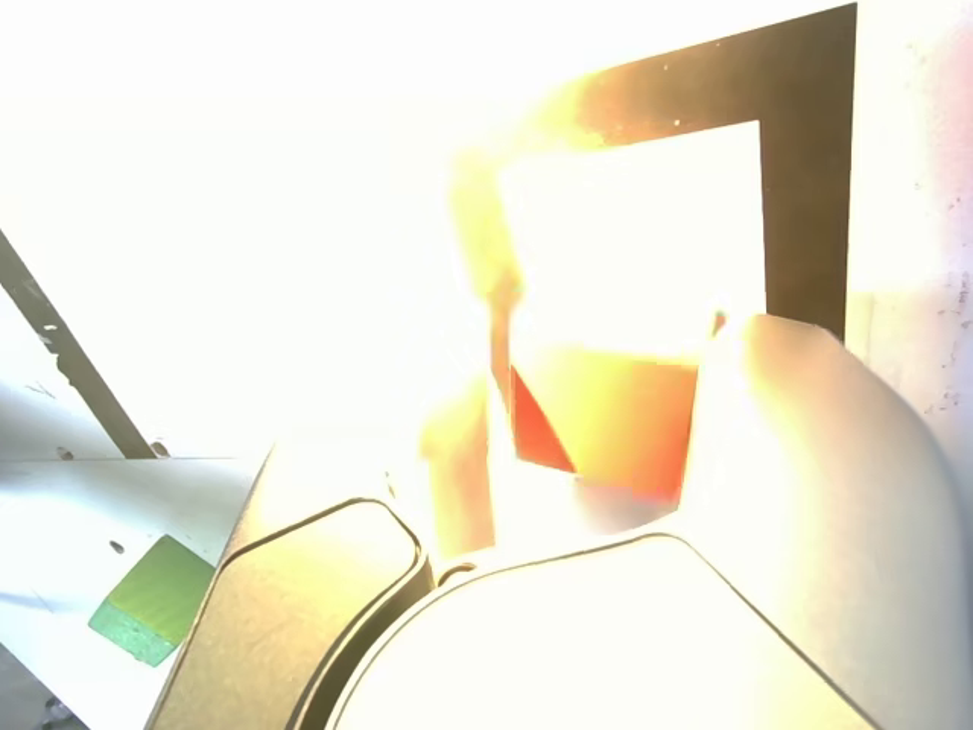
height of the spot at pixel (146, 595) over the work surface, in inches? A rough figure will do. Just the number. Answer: 1
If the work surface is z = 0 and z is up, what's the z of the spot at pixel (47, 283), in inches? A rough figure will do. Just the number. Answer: 0
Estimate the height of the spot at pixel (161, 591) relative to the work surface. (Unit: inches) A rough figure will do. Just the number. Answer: 1
